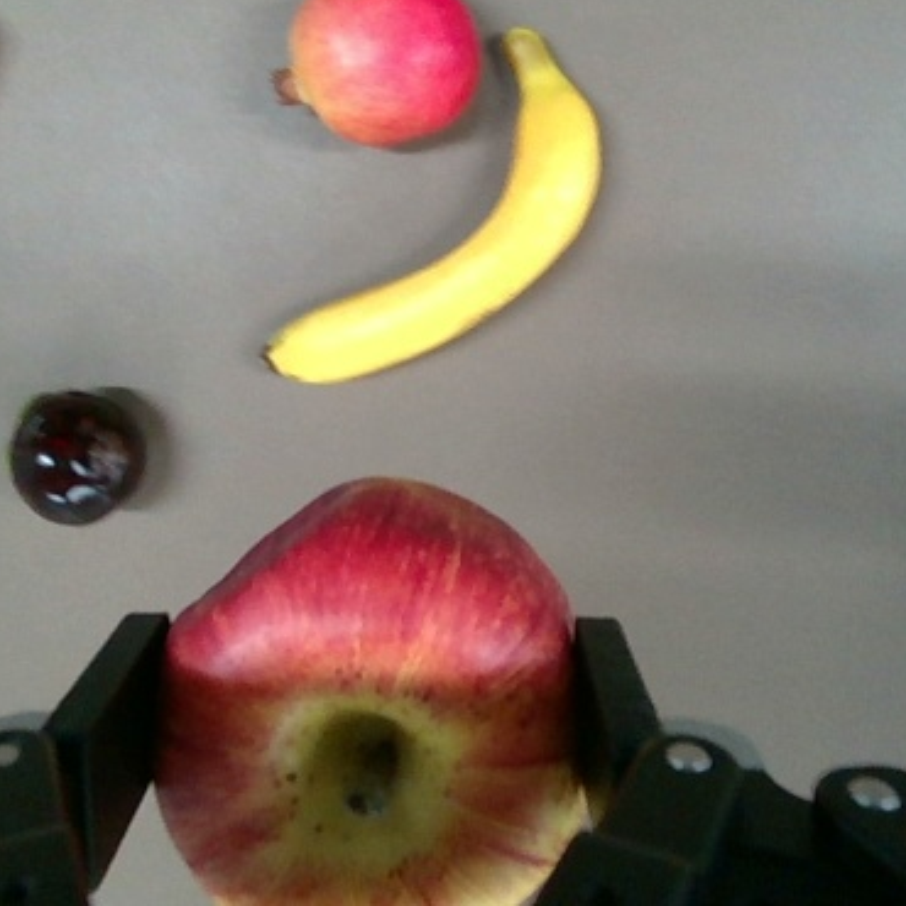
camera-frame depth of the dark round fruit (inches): 16.5
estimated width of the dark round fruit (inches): 2.3
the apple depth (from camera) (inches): 5.1
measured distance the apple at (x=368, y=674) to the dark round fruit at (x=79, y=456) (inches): 12.8
